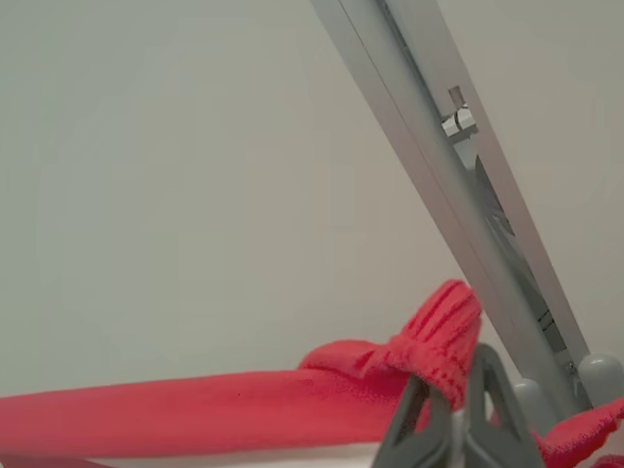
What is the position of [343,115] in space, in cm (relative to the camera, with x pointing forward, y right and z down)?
(37.5, 2.3, -8.2)

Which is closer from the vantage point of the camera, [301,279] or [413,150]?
[413,150]

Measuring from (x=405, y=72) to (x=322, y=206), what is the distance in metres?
0.120

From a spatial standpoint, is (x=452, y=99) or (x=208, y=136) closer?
(x=452, y=99)

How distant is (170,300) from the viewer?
52.2 cm

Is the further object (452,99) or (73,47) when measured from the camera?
(73,47)

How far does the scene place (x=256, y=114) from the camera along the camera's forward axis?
15.69 inches

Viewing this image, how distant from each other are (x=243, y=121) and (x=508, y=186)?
19.6 cm

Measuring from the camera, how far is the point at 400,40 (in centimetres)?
34.1

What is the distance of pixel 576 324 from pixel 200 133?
1.055 ft

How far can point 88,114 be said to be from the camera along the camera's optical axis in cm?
45.2

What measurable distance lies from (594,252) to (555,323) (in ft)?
0.232

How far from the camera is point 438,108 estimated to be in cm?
34.9

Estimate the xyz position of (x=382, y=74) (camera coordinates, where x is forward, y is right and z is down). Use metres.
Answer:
(0.354, 0.047, -0.106)

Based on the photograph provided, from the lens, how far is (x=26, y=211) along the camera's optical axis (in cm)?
53.3

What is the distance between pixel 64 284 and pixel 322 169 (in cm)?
30.7

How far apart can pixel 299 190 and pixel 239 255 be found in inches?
3.47

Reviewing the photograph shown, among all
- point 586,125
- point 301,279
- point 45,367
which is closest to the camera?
point 586,125

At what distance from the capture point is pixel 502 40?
312mm

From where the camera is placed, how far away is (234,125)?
1.343 ft

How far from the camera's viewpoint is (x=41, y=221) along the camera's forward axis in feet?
1.742

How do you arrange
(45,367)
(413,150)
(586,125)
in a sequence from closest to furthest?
1. (586,125)
2. (413,150)
3. (45,367)

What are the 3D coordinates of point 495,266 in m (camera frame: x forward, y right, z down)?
(0.380, 0.138, 0.024)
